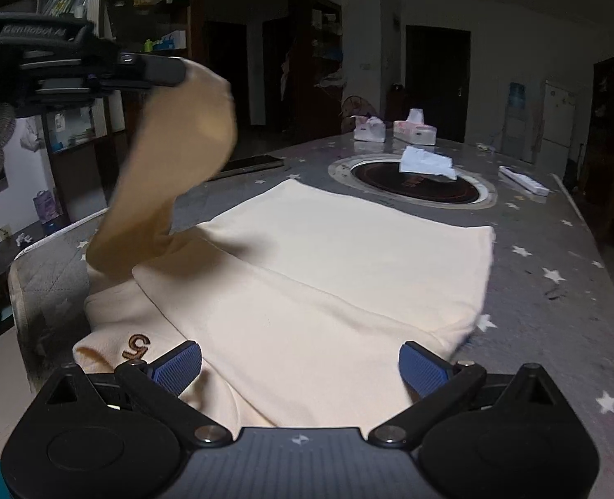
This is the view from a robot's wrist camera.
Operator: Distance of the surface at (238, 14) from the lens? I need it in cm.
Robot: 371.5 cm
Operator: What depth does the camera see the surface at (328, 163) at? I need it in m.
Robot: 0.577 m
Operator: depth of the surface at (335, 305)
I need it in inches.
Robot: 8.0 in
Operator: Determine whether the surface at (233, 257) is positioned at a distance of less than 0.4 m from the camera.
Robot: Yes
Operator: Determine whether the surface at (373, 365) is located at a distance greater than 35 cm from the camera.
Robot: No
